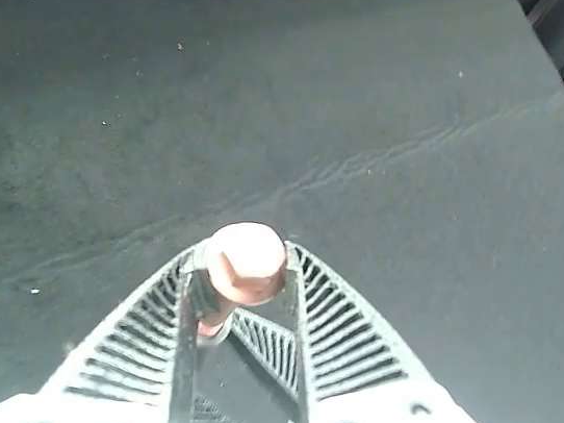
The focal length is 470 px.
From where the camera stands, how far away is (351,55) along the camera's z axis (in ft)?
1.28

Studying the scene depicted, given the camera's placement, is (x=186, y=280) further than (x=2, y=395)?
No

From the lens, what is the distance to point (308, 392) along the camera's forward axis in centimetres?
8.6

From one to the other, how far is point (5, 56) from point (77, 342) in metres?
0.18

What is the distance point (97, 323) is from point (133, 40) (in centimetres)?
18.6

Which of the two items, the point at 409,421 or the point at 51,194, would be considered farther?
the point at 51,194

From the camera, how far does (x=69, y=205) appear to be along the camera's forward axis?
281 mm

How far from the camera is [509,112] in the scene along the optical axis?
44.2 cm

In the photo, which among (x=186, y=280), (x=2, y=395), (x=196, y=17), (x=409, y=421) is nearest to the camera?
(x=409, y=421)

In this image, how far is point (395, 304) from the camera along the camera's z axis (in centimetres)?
34.8

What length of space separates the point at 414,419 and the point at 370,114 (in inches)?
12.98

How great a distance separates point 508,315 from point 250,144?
9.71 inches

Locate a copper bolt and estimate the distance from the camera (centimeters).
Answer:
[244, 258], 12.0 centimeters

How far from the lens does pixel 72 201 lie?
0.28m

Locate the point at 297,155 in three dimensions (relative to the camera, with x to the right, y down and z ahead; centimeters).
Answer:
(1.1, -4.1, 34.7)

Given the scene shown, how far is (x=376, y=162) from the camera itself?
37.3 centimetres

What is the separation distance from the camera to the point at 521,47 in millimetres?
472

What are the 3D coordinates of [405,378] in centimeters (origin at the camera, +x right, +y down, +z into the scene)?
(2.2, 3.0, 8.6)
